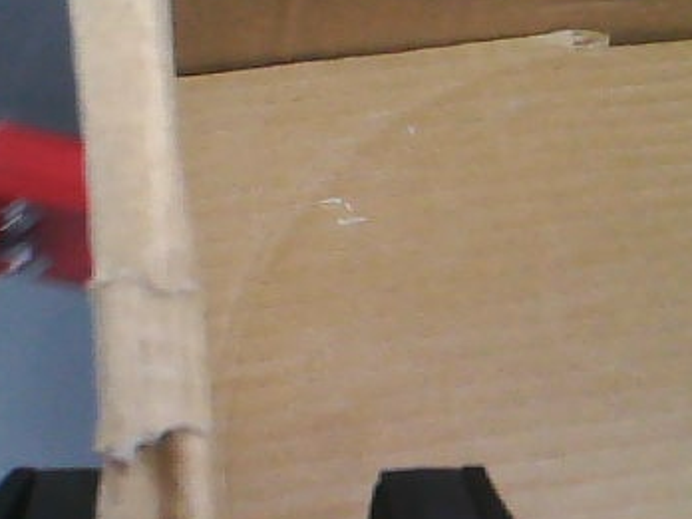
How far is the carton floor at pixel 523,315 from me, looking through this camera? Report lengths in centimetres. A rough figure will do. around 29 cm
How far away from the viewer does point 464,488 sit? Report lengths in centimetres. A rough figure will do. around 10 cm
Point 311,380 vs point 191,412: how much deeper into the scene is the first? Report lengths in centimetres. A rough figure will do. around 20 cm
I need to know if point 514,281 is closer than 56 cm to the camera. yep
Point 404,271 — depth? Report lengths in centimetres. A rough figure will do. around 30 cm
